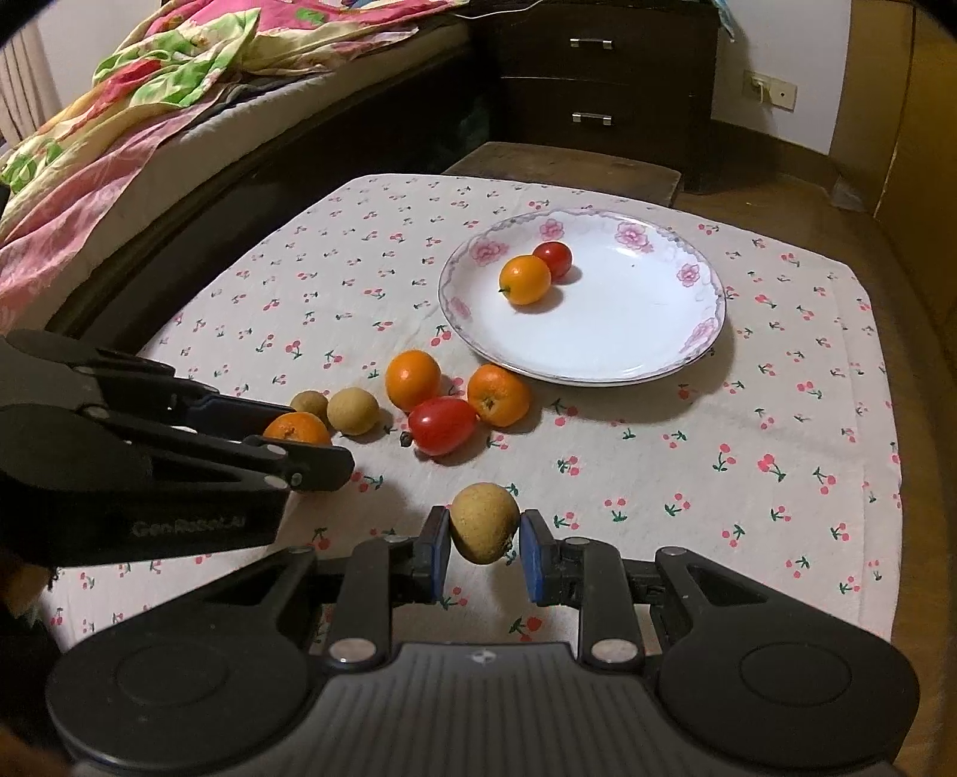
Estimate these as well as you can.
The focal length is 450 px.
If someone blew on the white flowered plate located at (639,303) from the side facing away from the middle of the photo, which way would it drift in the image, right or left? Left
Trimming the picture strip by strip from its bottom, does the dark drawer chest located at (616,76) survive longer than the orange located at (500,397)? Yes
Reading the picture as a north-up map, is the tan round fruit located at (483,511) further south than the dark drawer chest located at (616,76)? Yes
